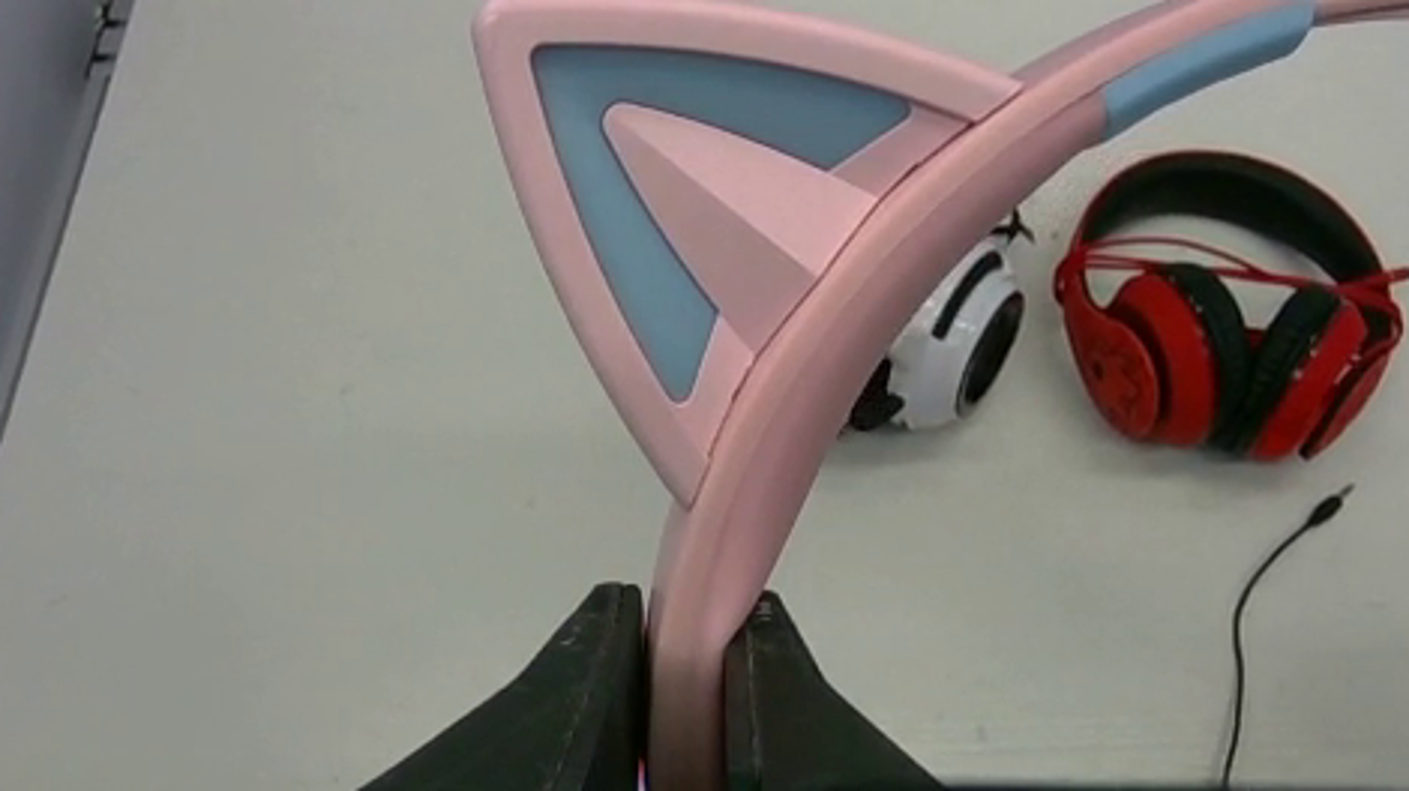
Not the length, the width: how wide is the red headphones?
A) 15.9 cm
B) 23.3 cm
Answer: A) 15.9 cm
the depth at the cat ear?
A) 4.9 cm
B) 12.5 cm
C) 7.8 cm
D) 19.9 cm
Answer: B) 12.5 cm
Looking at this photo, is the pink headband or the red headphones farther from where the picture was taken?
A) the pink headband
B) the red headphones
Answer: B) the red headphones
